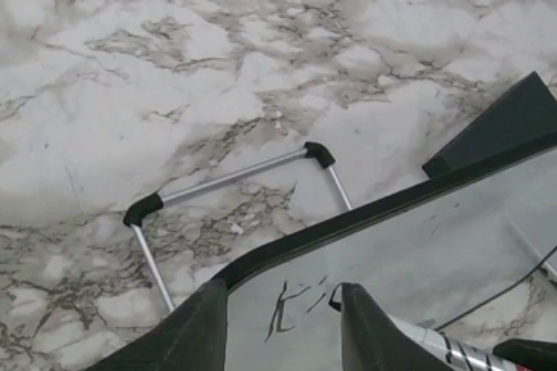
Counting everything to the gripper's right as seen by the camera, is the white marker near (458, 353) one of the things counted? yes
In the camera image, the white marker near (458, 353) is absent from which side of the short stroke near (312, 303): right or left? left
